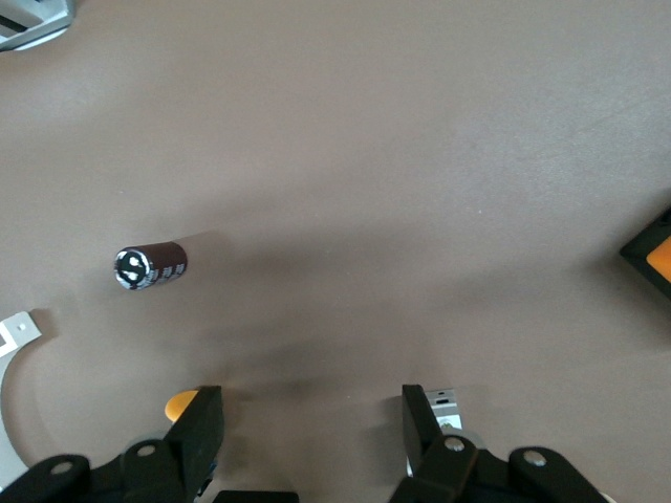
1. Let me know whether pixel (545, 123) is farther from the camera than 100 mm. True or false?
True.
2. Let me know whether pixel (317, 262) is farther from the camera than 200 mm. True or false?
True.
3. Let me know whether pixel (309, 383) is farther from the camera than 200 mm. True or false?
True.
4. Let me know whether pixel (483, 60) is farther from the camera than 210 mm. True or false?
True.
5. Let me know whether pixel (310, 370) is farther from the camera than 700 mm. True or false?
False.
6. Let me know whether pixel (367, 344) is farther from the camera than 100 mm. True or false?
True.
